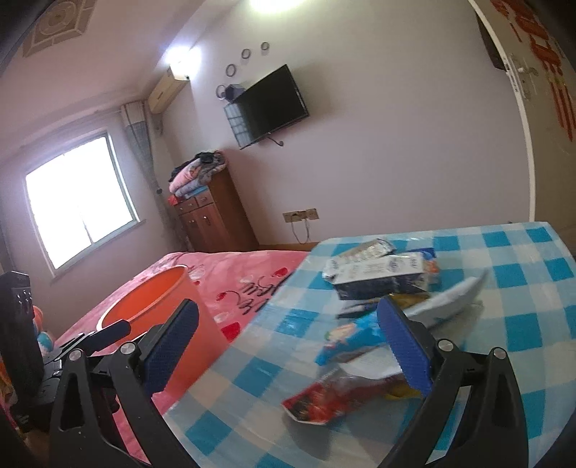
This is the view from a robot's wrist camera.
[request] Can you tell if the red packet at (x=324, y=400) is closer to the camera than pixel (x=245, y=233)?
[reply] Yes.
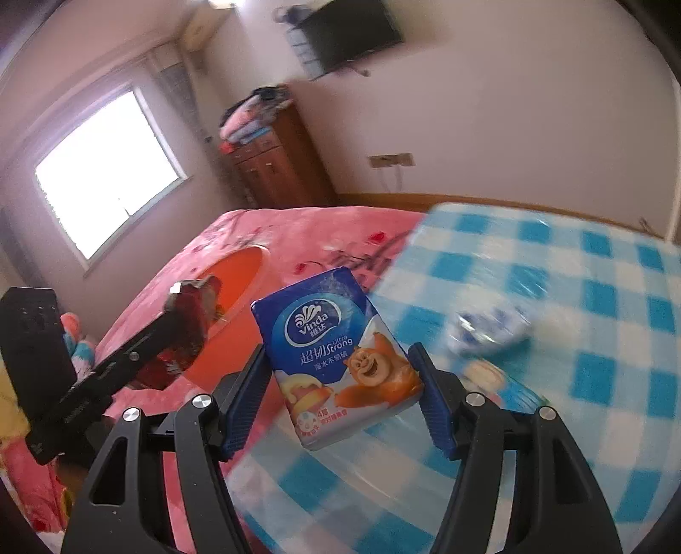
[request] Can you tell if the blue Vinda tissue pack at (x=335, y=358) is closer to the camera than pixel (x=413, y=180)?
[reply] Yes.
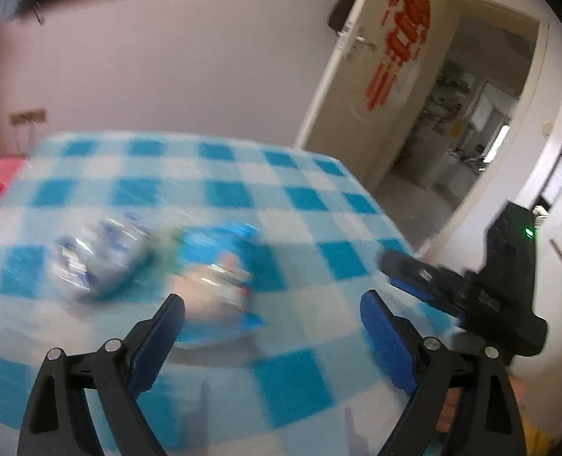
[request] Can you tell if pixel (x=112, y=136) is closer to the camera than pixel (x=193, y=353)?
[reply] No.
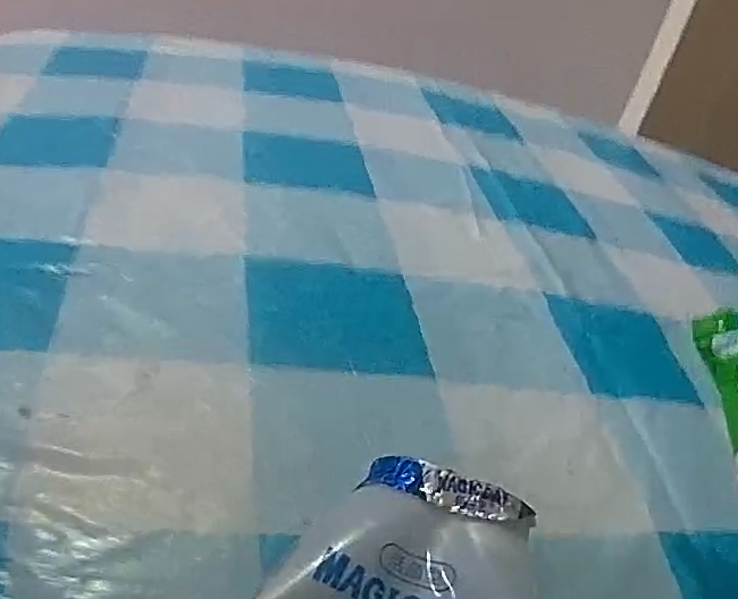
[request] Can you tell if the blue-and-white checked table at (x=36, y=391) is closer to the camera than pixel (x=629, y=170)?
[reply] Yes.
